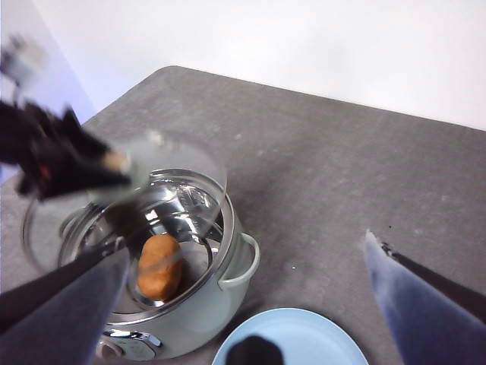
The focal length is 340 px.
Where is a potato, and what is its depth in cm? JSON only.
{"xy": [160, 265], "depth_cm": 44.9}
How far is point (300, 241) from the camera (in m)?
0.55
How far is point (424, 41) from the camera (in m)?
0.61
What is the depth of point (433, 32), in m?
0.59
